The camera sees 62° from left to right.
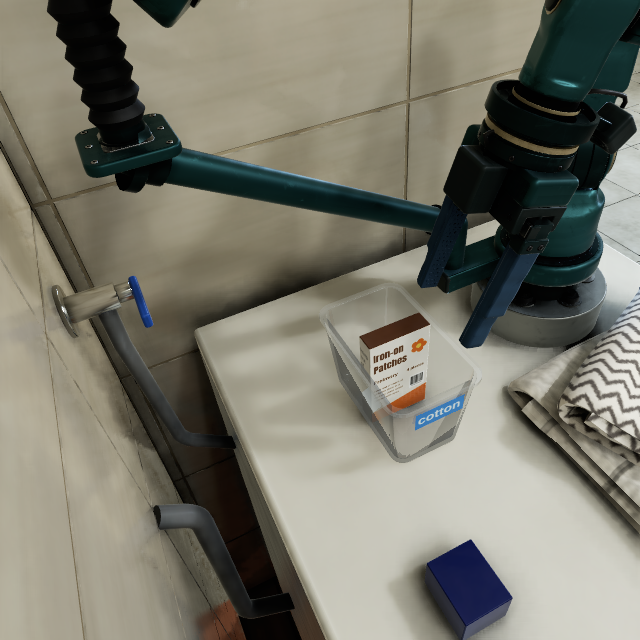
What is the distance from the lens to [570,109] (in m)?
0.325

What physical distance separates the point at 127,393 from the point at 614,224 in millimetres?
2139

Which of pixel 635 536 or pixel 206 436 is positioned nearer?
pixel 635 536

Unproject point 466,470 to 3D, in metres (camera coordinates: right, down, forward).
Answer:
(0.139, 0.143, 0.509)

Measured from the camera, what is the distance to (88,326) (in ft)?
2.045

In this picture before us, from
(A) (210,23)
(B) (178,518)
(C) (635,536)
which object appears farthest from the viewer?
(B) (178,518)

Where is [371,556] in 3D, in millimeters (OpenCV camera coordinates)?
(44, 202, 457)

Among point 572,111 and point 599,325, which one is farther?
point 599,325

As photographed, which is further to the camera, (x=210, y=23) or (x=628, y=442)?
(x=210, y=23)

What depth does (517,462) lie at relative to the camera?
510 mm

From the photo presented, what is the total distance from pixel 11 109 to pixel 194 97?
0.551 ft

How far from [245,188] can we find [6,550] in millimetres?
274

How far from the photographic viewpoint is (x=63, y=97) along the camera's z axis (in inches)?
19.63

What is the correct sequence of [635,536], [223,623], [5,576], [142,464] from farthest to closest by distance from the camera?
1. [223,623]
2. [142,464]
3. [635,536]
4. [5,576]

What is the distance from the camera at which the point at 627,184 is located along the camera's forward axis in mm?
2421

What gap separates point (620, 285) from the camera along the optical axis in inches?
26.76

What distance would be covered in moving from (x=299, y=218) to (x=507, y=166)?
38.3cm

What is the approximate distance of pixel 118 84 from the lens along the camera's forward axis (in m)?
0.309

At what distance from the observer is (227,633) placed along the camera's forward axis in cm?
85.1

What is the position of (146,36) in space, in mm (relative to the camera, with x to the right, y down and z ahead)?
(-161, -264, 498)

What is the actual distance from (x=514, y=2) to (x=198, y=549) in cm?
92.0

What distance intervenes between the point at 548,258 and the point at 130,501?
0.477 m

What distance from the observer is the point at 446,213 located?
0.430m
